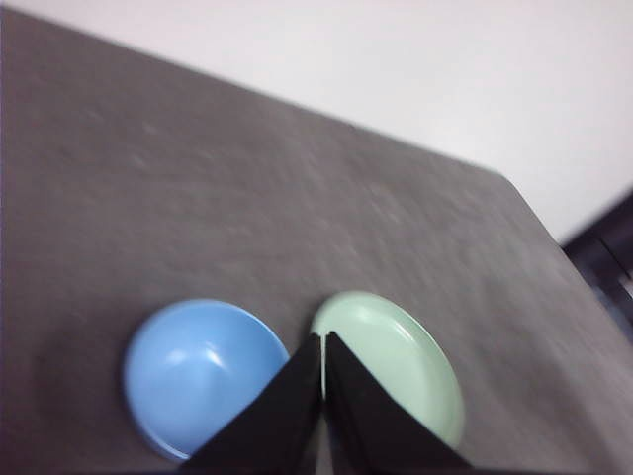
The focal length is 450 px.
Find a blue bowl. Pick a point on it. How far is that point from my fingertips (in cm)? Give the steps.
Where the fingertips would meet: at (327, 345), depth ≈ 12.3 cm
Blue bowl: at (203, 356), depth ≈ 41.1 cm
Ahead = object depth − fingertip depth = 41.1 − 12.3 = 28.8 cm
Right of the fingertips ≈ -11.1 cm
Down from the fingertips ≈ 7.9 cm
Total distance = √(ahead² + right² + down²) = √(28.8² + (-11.1)² + 7.9²) = 31.9 cm
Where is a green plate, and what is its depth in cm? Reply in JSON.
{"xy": [403, 356], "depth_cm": 55.2}
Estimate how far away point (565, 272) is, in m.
1.02
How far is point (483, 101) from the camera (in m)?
1.00
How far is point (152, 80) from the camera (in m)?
0.66
